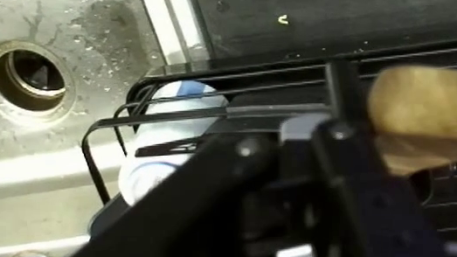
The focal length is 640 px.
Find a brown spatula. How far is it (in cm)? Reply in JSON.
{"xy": [434, 103], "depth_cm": 13.7}
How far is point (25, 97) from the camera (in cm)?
79.5
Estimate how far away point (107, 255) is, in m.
0.091
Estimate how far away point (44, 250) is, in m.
0.713
